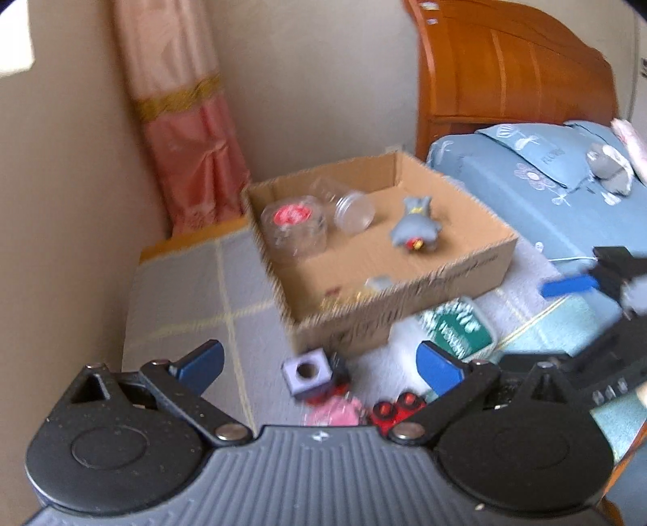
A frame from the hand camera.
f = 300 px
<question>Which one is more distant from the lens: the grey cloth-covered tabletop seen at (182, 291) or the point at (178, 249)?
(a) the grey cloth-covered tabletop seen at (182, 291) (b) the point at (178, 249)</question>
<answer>b</answer>
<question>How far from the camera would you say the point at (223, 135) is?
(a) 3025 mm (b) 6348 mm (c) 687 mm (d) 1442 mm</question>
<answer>c</answer>
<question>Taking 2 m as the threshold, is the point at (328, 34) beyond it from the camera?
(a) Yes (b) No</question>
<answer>b</answer>
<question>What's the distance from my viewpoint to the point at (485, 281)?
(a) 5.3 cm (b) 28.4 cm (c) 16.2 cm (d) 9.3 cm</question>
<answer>b</answer>
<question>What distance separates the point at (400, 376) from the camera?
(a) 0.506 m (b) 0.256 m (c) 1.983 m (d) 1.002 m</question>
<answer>b</answer>
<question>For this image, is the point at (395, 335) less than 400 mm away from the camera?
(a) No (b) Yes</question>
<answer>b</answer>
